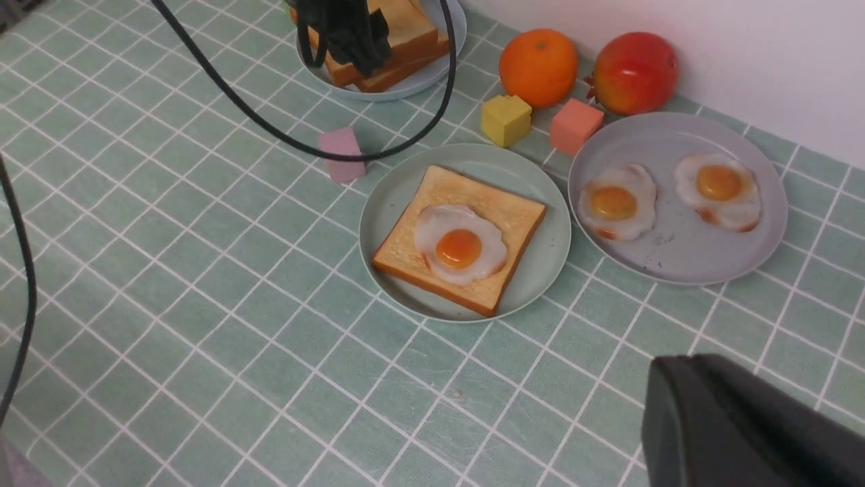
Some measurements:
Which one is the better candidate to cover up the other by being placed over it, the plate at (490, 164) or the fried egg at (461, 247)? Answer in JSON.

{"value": "the plate"}

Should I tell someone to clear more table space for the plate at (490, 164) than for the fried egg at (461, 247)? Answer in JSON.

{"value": "yes"}

